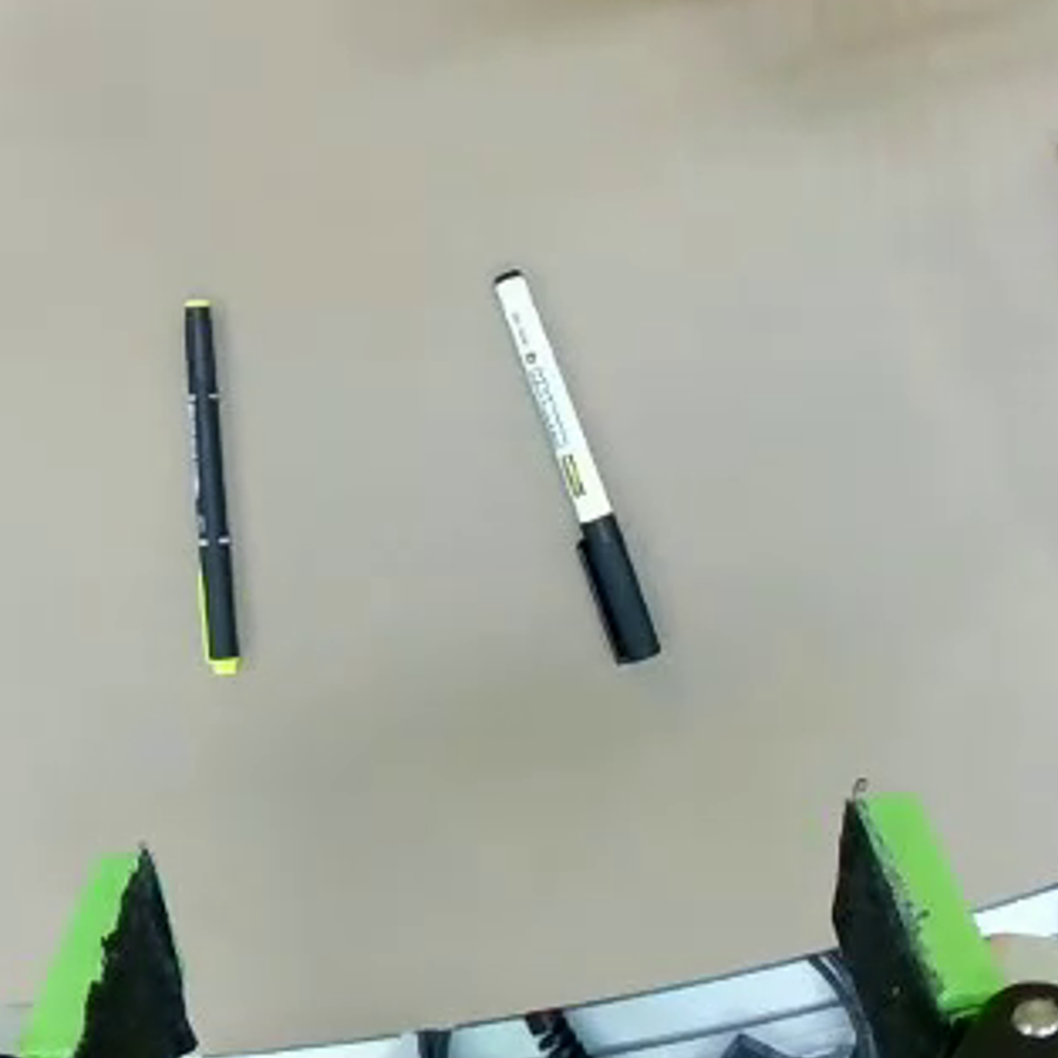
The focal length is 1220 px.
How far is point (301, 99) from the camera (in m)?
0.424
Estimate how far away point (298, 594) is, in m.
0.432
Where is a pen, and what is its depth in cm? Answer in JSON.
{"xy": [608, 567], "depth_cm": 40.0}
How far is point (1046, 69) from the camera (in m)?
0.371
